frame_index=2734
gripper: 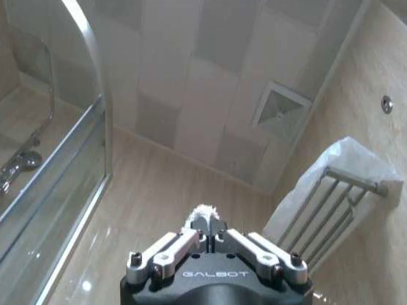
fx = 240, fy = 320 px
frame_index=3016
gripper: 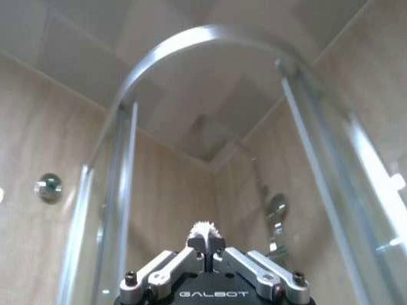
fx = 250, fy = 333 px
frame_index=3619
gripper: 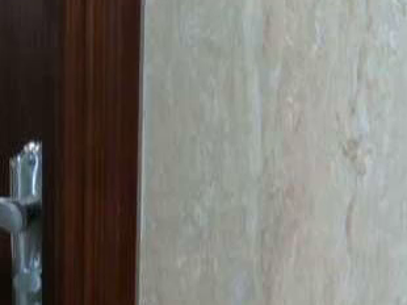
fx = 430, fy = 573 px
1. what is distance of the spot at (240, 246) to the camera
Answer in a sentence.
Relative to the camera, the spot at (240, 246) sits at a depth of 31 centimetres.
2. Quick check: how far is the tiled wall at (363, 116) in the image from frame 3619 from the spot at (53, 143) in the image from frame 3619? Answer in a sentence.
Taking depth into account, the tiled wall at (363, 116) in the image from frame 3619 and the spot at (53, 143) in the image from frame 3619 are 22 centimetres apart.
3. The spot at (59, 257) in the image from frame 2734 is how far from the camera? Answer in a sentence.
Looking through the camera, the spot at (59, 257) in the image from frame 2734 is about 108 centimetres away.
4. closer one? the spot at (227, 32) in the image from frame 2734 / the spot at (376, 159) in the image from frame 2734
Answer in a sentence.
Between the spot at (227, 32) in the image from frame 2734 and the spot at (376, 159) in the image from frame 2734, the one closer to the camera is the spot at (376, 159) in the image from frame 2734.
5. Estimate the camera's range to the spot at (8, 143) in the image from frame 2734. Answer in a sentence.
The camera depth at the spot at (8, 143) in the image from frame 2734 is 139 centimetres.
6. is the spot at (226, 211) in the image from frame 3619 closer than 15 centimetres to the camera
no
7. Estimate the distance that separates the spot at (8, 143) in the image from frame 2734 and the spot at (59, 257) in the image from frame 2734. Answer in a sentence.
As the crow flies, the spot at (8, 143) in the image from frame 2734 to the spot at (59, 257) in the image from frame 2734 is 72 centimetres.
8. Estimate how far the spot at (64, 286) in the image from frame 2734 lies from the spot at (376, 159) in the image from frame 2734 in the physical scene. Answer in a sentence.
As the crow flies, the spot at (376, 159) in the image from frame 2734 to the spot at (64, 286) in the image from frame 2734 is 130 centimetres.
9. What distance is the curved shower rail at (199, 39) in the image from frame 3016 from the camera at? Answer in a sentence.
The camera depth at the curved shower rail at (199, 39) in the image from frame 3016 is 89 centimetres.
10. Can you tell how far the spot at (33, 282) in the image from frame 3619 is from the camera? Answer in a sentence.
From the lens, the spot at (33, 282) in the image from frame 3619 is about 39 centimetres away.
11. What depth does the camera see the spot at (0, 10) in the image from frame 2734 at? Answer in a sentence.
Measured from the camera, the spot at (0, 10) in the image from frame 2734 is 139 centimetres away.
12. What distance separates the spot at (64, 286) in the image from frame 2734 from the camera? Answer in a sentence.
The distance between the lens and the spot at (64, 286) in the image from frame 2734 is 108 centimetres.
